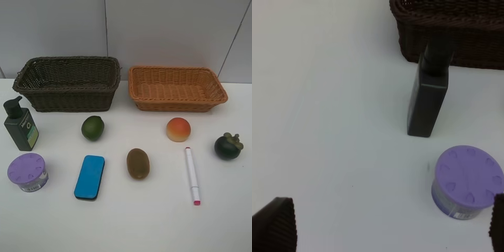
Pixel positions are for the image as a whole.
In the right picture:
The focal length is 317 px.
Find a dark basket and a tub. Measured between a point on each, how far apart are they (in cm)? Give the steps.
Dark basket: pixel (465, 42), depth: about 47.4 cm
Tub: pixel (469, 181), depth: about 34.7 cm
Offset across the image: about 18.6 cm
Depth offset = 47.4 - 34.7 = 12.7 cm
Distance = sqrt(offset across the image^2 + depth offset^2) = sqrt(18.6^2 + 12.7^2) = 22.5 cm
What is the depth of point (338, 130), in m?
0.439
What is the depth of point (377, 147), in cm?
42.8
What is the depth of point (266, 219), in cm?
9.9
